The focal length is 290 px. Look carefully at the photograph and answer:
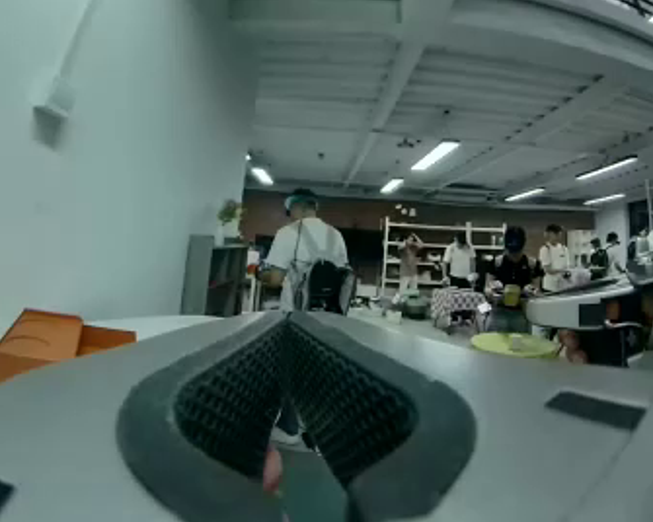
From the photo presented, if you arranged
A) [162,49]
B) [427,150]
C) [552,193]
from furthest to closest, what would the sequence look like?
[552,193], [427,150], [162,49]

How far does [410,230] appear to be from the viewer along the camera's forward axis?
4982 mm

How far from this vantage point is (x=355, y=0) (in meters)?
1.355

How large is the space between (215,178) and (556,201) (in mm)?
5842

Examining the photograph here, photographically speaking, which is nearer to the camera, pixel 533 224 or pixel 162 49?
pixel 162 49

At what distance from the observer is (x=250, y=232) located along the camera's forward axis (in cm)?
488.8

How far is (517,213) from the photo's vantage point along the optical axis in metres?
5.000

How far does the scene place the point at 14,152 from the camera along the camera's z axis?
15.81 inches

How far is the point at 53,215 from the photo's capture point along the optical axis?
56.9 centimetres

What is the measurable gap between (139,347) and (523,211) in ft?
20.251

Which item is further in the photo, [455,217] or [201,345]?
[455,217]

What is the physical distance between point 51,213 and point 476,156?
15.898 ft

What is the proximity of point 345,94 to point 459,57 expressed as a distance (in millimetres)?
1173

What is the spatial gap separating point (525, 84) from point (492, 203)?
9.668ft

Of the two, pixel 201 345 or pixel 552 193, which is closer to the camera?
pixel 201 345

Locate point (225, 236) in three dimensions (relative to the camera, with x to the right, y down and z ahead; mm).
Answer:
(-665, -141, 1887)

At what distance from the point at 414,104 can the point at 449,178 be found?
1954 mm

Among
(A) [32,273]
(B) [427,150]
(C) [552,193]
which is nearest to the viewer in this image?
(A) [32,273]

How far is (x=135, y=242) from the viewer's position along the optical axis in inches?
38.73

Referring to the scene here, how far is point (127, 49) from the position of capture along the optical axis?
2.104 feet

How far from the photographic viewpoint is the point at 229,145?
1852mm

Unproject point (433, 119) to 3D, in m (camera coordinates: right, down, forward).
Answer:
(1.329, -1.595, 3.166)

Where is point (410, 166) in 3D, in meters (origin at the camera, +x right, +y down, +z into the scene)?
(1.373, -1.446, 4.516)
